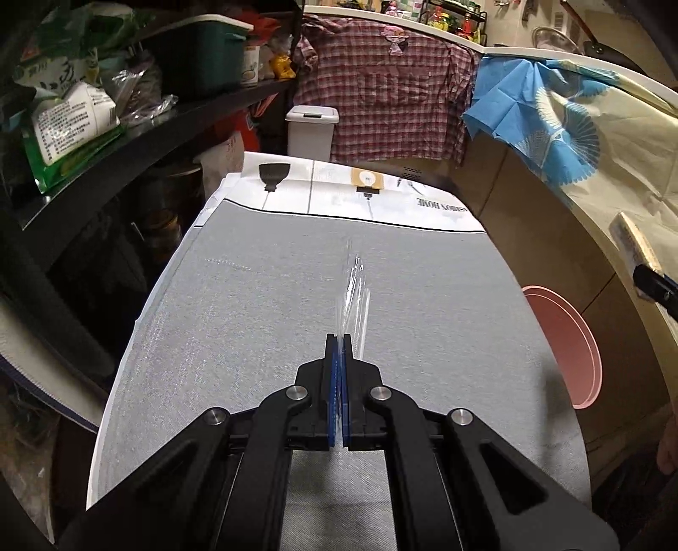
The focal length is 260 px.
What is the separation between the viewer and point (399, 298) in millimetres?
281

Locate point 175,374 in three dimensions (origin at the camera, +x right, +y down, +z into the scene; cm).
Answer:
(-13.6, 8.1, 17.5)

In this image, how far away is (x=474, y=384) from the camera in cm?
21.3

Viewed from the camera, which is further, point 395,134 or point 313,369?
point 395,134

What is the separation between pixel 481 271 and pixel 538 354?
5.64 inches

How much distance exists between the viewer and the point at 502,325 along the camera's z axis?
26.4cm

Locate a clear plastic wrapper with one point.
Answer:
(354, 293)

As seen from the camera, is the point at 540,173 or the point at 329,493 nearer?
the point at 329,493

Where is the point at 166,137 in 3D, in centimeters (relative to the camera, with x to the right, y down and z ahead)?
(-20.3, -16.3, 22.4)

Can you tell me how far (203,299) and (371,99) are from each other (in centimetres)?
108.4

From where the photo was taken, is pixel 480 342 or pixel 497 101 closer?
pixel 480 342

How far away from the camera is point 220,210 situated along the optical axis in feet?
1.093

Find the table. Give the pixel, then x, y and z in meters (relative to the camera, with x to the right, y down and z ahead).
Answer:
[254,305], at (-0.082, 0.029, 0.244)

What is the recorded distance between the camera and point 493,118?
648 millimetres

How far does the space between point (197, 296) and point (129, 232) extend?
0.265 metres

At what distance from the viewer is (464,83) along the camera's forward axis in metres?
0.792

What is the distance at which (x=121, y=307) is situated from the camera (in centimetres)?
31.5

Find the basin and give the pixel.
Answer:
(568, 348)

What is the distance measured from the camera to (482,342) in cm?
24.8

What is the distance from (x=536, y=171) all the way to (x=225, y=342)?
0.805 metres
